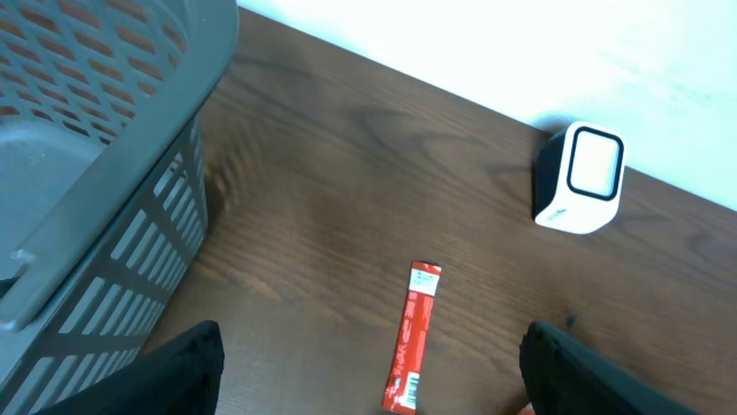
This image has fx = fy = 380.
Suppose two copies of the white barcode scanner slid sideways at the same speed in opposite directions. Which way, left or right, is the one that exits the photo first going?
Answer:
right
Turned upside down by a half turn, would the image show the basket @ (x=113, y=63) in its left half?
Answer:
no
